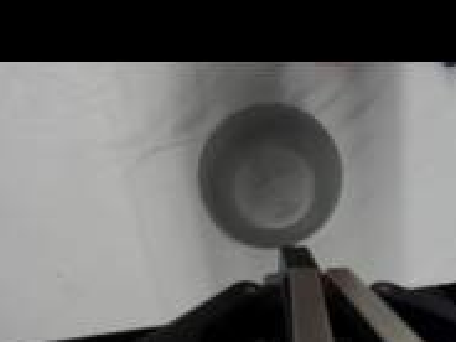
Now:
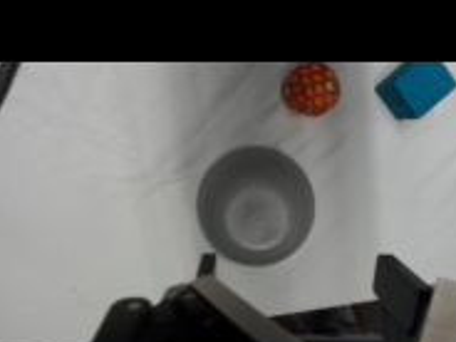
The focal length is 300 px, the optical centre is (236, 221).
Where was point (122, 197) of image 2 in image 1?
[111, 166]
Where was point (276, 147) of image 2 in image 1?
[294, 104]
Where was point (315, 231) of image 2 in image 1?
[339, 207]
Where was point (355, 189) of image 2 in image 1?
[388, 156]
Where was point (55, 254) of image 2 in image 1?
[35, 234]
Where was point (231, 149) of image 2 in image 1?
[240, 107]
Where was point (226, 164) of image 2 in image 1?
[234, 125]
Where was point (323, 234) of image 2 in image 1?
[348, 210]
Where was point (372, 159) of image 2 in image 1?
[411, 119]
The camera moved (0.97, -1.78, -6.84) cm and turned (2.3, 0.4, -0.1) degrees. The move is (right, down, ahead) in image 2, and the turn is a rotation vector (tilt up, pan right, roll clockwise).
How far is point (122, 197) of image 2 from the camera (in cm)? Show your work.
In image 1: (111, 166)
Lens distortion: small
With the camera's turn undone = (111, 166) rotated by (-2.3, -0.4, 0.1) degrees = (109, 178)
Parallax in y = 178 - 197 = -19 px
Pixels from centre = 178 - 221 = -43 px
Depth = (focal length * move down - pixels from centre * move ahead) / parallax = (300 * (-1.78) - (-43) * (-6.84)) / (-19) = (-534 - 294.12) / (-19) = -828.12 / (-19) = 43.6 cm
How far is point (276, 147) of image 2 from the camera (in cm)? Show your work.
In image 1: (294, 104)
Lens distortion: small
With the camera's turn undone = (294, 104) rotated by (-2.3, -0.4, 0.1) degrees = (291, 118)
Parallax in y = 118 - 147 = -29 px
Pixels from centre = 118 - 221 = -103 px
Depth = (focal length * move down - pixels from centre * move ahead) / parallax = (300 * (-1.78) - (-103) * (-6.84)) / (-29) = (-534 - 704.52) / (-29) = -1238.52 / (-29) = 42.7 cm
